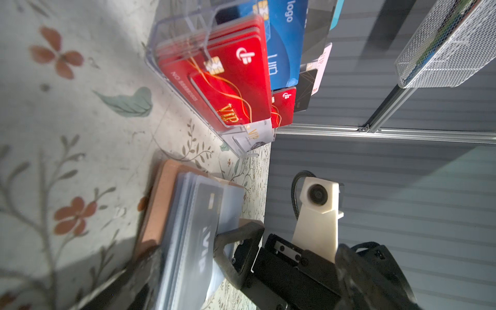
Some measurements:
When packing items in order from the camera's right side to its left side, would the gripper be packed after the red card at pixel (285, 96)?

Yes.

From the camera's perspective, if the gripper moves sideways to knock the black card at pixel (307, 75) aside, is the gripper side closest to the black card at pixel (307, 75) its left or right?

Right.

